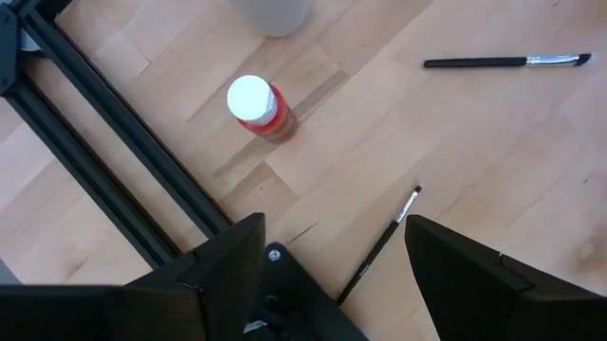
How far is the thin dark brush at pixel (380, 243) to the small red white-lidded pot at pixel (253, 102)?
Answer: ~16.6 centimeters.
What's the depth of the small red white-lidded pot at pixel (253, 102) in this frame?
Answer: ~17.9 centimeters.
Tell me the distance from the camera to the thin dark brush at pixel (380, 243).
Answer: ~26.8 centimeters.
